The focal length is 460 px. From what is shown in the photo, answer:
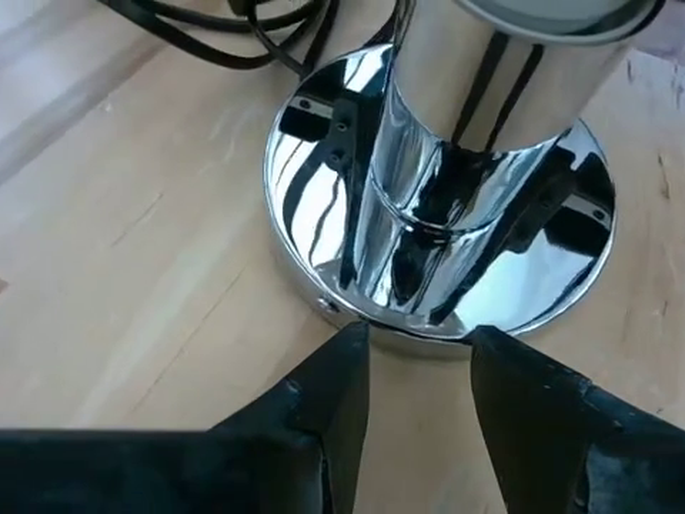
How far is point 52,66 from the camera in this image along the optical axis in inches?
6.96

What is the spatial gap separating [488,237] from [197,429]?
0.086 m

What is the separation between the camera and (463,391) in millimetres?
119

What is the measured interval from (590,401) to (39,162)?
0.166m

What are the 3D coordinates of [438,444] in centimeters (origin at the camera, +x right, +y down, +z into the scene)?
(2.3, 4.6, 11.1)

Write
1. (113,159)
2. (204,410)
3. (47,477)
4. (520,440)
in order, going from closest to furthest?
1. (47,477)
2. (520,440)
3. (204,410)
4. (113,159)

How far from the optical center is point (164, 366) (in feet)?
0.383

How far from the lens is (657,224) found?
15.5 cm

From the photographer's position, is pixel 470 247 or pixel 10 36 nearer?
pixel 470 247

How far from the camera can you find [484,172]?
0.096m

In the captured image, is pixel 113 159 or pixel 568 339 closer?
pixel 568 339

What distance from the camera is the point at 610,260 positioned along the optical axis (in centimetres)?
14.5

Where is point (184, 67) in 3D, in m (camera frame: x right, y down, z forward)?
(-0.061, -0.074, 0.183)

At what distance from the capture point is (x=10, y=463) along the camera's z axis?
0.038m

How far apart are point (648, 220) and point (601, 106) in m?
0.062

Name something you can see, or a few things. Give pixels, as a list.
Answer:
- silvery socket [453, 200]

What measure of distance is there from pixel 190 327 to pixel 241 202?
0.147 feet

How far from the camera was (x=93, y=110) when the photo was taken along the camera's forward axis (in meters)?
0.166
